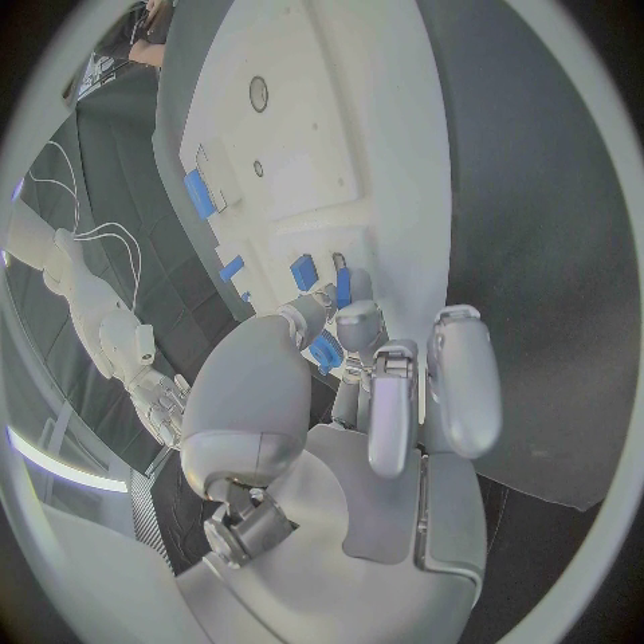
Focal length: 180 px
Q1. Which has the larger depth value, pixel (x=216, y=311) or pixel (x=188, y=154)?
A1. Pixel (x=216, y=311).

Q2. Which of these two is further from the camera: pixel (x=205, y=349), pixel (x=247, y=236)?
A2. Pixel (x=205, y=349).

Q3. Let me check the distance from pixel (x=239, y=273) to pixel (x=287, y=160). Use mm. Roughly is fine.
A3. 220 millimeters.

Q4. What distance separates pixel (x=239, y=273) from the camera in mm? Roughly is fine.
A4. 286 millimeters.

